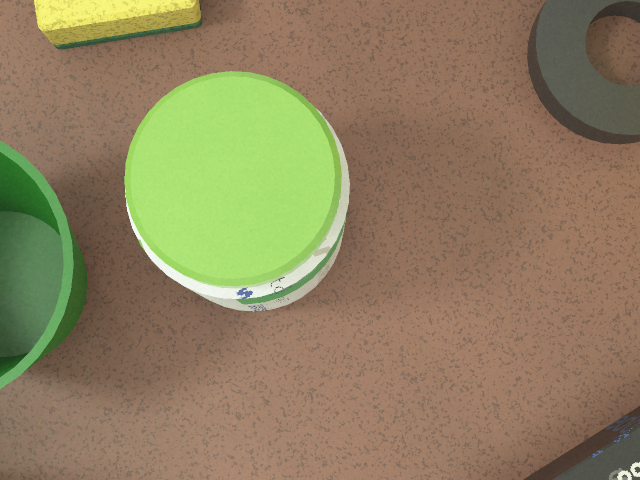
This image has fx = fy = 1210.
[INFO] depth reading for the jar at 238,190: 345 mm
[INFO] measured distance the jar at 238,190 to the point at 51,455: 160 mm
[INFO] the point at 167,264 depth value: 345 mm
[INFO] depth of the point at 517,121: 462 mm
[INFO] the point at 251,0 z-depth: 467 mm
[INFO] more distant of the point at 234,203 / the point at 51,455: The point at 51,455
